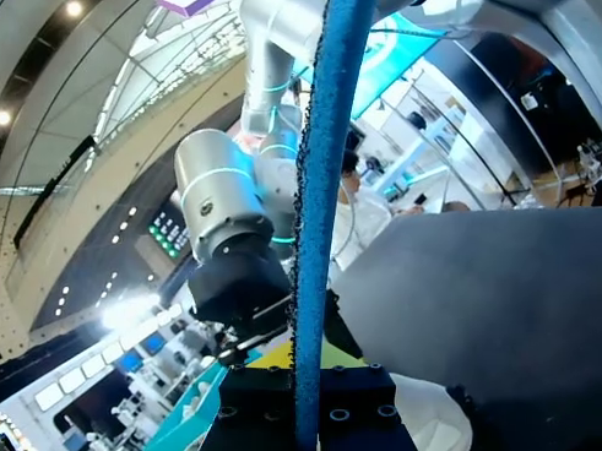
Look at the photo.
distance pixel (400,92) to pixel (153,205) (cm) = 627.3
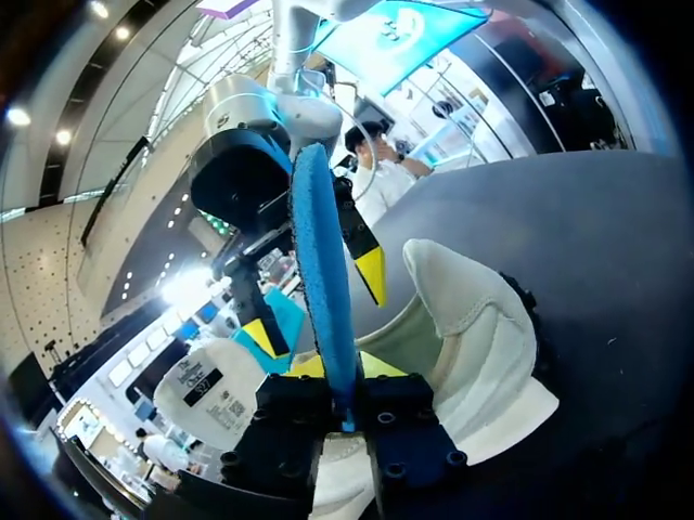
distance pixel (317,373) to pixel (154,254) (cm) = 723.3
